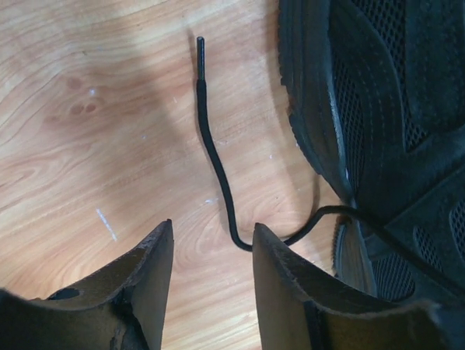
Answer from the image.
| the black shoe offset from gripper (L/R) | 2.3 in right |
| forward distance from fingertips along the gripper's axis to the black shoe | 0.3 in |
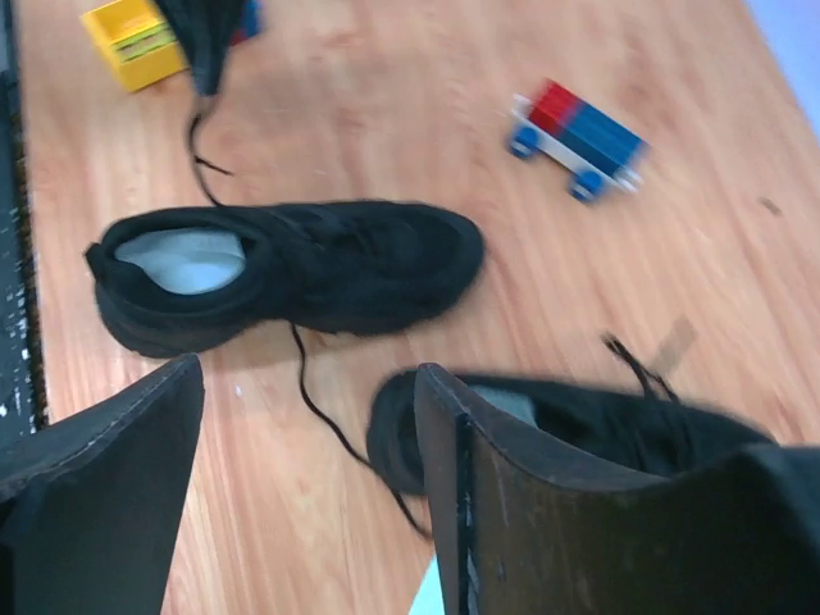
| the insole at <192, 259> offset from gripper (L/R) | 3.5 in left |
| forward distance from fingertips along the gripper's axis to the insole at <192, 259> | 7.4 in |
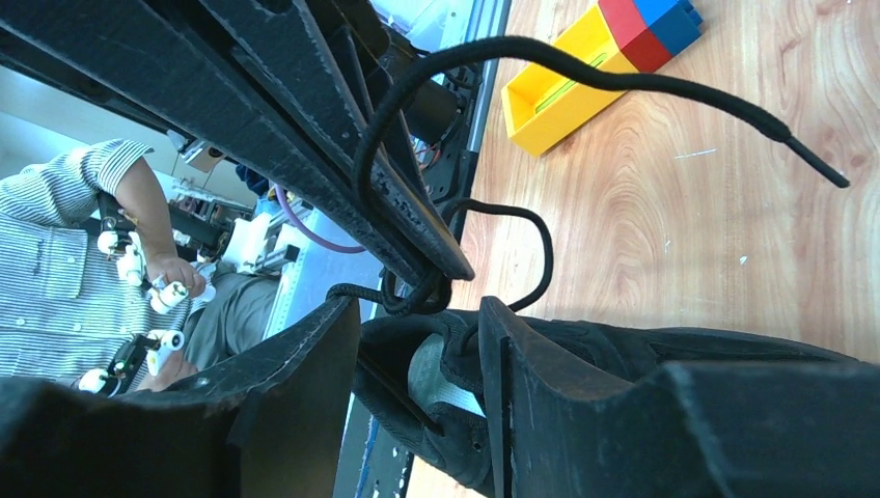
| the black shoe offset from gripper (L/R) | 0.7 in left |
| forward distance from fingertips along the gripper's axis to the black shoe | 1.5 in |
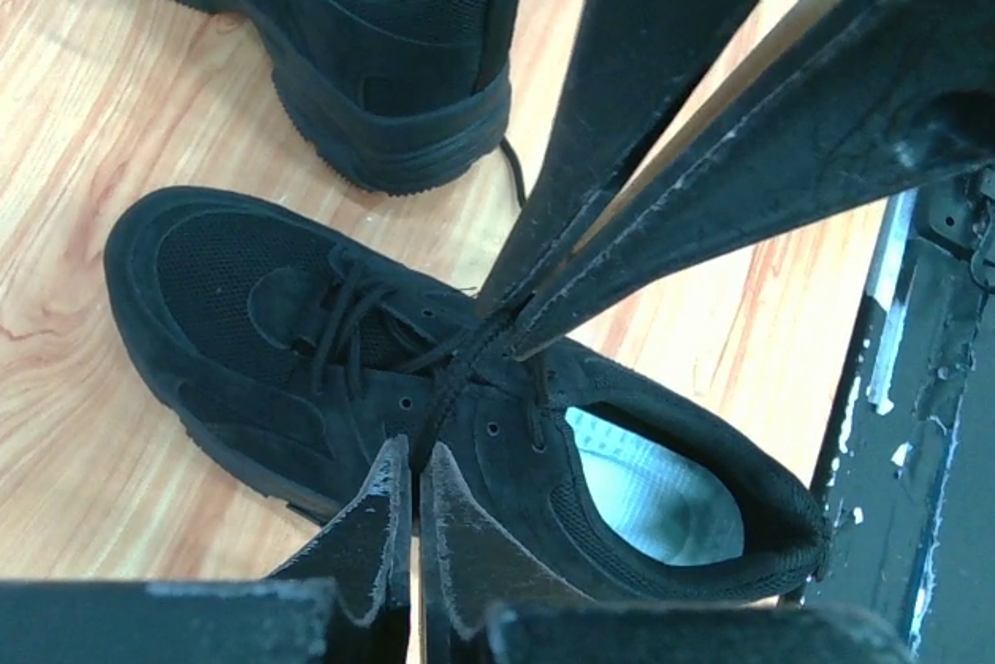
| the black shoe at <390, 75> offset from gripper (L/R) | 0.5 in left |
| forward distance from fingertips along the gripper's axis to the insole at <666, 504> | 2.0 in |
